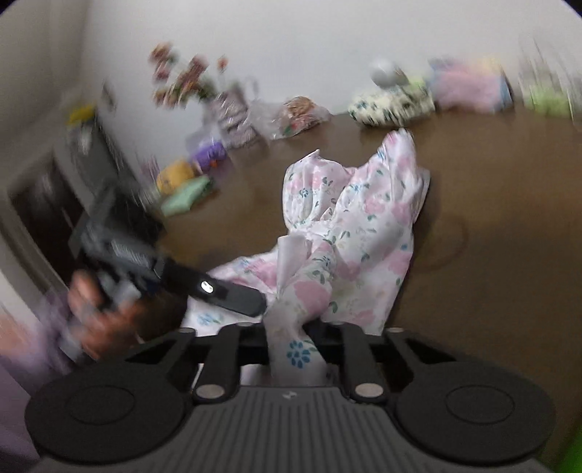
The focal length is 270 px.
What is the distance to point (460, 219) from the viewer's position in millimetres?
204

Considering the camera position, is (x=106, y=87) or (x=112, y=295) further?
(x=106, y=87)

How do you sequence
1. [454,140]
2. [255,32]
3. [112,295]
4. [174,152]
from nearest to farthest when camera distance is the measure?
1. [112,295]
2. [454,140]
3. [255,32]
4. [174,152]

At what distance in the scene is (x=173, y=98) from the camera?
3.090 feet

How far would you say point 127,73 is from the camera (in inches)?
57.01

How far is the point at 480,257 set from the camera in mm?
165

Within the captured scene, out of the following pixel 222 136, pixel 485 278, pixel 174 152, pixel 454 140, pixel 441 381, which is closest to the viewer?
pixel 441 381

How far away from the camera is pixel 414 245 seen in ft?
0.681

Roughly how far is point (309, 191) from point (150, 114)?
6.559 ft

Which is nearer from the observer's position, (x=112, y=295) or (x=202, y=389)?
(x=202, y=389)

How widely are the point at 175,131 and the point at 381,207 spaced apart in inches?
70.67

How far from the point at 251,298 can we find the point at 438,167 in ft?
0.877

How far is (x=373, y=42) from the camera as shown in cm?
57.0

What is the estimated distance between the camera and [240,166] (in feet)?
2.344

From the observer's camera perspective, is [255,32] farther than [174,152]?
No

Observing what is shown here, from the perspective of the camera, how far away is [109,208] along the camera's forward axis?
21.9 centimetres

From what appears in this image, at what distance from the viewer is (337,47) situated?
64.3 cm

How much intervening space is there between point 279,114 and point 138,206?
0.635m

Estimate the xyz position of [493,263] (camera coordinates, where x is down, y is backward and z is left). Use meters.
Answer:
(0.010, -0.155, -0.143)

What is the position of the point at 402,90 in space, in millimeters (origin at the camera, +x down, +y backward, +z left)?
(-312, -439, -217)

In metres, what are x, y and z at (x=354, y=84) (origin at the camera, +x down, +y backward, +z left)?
(-0.500, -0.706, -0.190)

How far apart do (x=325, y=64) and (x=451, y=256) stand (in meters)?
0.791

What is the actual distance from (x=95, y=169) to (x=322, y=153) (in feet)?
10.677
